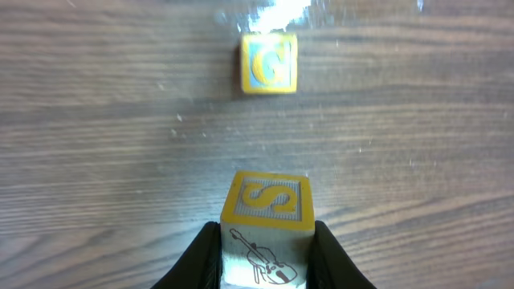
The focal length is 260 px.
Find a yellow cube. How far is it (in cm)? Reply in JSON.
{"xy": [268, 49], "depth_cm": 13.6}
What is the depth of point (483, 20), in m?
0.171
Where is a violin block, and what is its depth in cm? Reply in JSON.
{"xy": [267, 221], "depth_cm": 8.3}
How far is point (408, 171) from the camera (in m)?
0.199
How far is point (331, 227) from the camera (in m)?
0.207
